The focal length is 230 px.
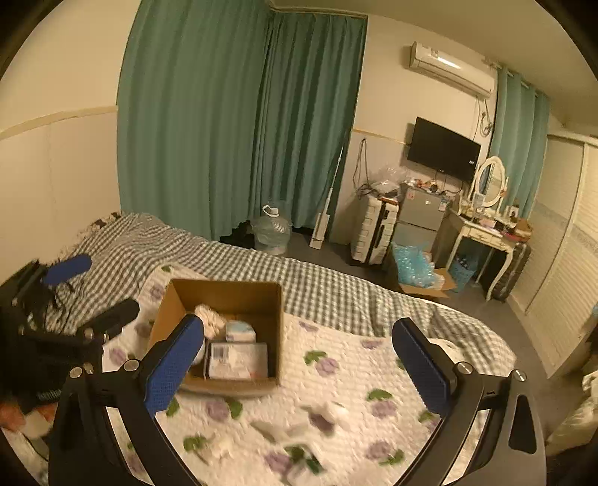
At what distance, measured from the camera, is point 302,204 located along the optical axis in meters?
2.320

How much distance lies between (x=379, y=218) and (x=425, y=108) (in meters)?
1.179

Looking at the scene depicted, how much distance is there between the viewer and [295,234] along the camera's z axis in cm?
242.0

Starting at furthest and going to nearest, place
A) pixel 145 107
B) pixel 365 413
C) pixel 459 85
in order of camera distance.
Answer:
pixel 459 85
pixel 145 107
pixel 365 413

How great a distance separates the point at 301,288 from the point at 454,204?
1.992 m

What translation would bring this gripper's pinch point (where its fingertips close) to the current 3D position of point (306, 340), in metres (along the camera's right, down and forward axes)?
(0.016, 0.148, 0.323)

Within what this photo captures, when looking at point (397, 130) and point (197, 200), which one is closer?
point (197, 200)

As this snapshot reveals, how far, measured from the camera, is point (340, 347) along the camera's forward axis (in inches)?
17.58

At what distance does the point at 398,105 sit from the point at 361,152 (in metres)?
0.606

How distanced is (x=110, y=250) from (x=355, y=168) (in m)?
2.012

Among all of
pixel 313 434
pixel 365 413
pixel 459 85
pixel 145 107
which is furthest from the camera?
pixel 459 85

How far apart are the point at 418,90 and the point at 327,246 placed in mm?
1813

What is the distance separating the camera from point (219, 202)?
179.2 cm

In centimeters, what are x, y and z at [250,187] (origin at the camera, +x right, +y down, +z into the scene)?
(-49.0, -65.5, 228.4)

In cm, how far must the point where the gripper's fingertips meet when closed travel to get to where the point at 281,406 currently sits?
31.9

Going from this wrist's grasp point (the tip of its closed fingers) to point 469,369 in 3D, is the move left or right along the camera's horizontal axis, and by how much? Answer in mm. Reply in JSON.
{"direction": "right", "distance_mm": 63}

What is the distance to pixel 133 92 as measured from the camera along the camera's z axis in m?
0.647

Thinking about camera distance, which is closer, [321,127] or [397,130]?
[397,130]

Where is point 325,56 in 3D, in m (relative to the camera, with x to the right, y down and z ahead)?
(0.251, -1.822, 1.572)

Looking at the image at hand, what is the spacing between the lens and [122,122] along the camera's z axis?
639mm

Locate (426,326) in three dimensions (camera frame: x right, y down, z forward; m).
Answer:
(0.331, 0.195, 0.507)

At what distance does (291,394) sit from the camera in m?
0.359

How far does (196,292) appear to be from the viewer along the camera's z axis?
16.53 inches

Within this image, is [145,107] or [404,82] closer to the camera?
[145,107]

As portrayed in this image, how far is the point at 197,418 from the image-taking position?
29.0cm

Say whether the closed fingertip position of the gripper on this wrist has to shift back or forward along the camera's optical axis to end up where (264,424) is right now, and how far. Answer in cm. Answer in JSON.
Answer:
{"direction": "forward", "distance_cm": 16.9}

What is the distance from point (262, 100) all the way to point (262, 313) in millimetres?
2110
